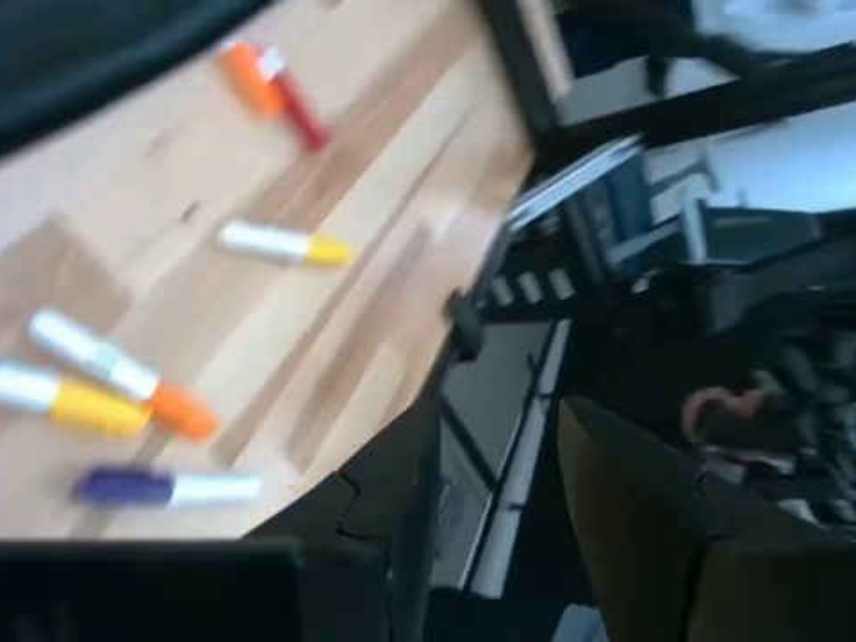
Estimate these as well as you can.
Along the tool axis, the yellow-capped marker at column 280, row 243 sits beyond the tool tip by 20.6 cm.
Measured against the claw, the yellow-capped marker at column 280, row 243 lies left.
